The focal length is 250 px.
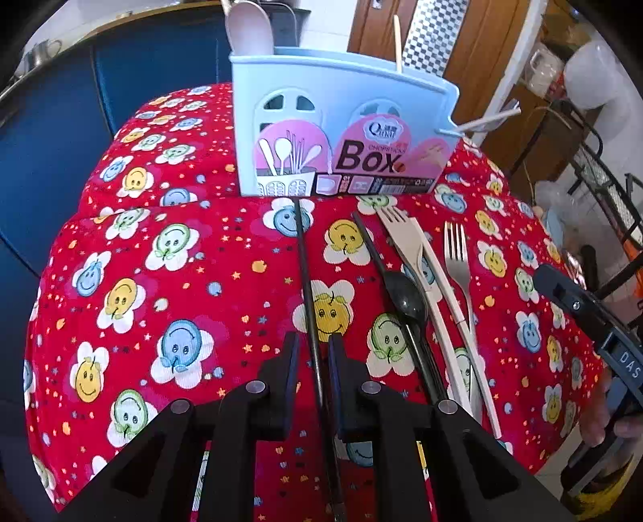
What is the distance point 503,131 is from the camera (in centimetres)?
82.6

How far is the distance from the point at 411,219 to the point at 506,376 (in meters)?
0.141

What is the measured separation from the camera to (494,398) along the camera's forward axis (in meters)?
0.120

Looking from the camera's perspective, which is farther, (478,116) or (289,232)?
(478,116)

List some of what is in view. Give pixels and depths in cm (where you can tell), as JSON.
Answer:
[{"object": "black spoon", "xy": [404, 293], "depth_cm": 14.4}, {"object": "light blue utensil box", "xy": [342, 133], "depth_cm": 14.5}, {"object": "thin black chopstick", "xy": [308, 281], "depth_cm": 14.7}, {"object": "cream fork", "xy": [406, 241], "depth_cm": 16.7}, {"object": "metal rack", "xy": [603, 193]}, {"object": "red flowered tablecloth", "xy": [161, 289], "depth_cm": 13.2}]

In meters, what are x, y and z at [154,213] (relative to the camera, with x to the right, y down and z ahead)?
(-0.126, -0.049, 0.161)

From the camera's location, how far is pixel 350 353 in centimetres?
13.0

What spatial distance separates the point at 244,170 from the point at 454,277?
175 millimetres

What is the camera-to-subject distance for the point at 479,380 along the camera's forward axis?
12.4 cm

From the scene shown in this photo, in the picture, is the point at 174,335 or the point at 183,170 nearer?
the point at 174,335

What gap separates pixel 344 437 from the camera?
6.5 centimetres

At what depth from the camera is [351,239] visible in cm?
16.9

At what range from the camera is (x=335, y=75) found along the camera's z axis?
0.109m

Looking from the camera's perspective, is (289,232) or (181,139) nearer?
(289,232)

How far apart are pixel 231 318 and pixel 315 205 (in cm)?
10.3

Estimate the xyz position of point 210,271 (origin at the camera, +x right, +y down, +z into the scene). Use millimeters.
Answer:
(-65, -2, 143)

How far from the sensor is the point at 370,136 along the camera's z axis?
0.150 m

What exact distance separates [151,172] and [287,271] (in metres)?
0.175
